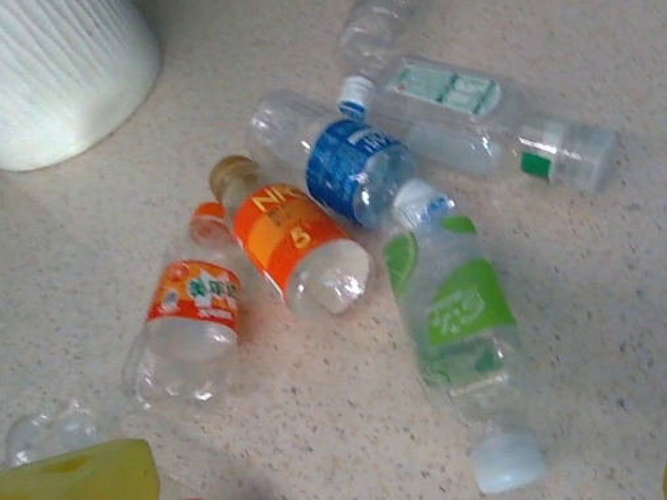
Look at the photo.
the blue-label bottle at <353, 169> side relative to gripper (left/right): left
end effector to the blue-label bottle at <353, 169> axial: 247 mm
